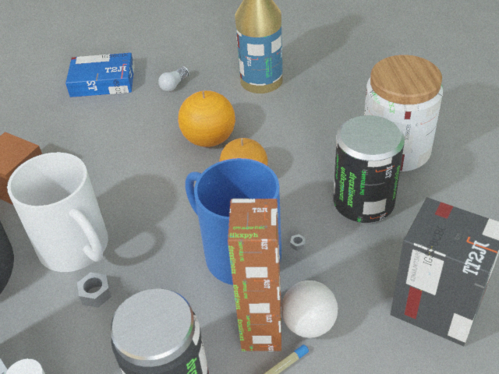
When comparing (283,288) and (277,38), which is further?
(277,38)

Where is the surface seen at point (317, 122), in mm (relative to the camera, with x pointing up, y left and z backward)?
(89, -94, -902)

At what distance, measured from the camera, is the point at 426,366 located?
2.093 feet

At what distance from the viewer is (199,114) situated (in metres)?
0.830

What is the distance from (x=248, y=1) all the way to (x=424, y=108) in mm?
284

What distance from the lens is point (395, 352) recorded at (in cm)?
65.0

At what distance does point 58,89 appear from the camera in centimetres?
98.9

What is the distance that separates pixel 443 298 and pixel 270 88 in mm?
444

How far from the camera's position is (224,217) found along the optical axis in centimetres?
64.1

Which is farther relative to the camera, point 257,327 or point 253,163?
point 253,163

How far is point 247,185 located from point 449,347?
26.8cm

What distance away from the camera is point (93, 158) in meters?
0.876

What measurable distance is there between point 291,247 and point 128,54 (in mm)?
435

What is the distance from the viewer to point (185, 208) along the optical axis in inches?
31.62

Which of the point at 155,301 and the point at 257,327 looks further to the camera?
the point at 257,327

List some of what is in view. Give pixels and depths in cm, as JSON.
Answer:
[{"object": "box", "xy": [100, 75], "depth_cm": 96.3}, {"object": "bulb", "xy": [172, 79], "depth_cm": 95.3}]

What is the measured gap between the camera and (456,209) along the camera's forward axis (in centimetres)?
61.5

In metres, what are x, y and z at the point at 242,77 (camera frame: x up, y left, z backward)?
(0.160, 0.010, -0.952)
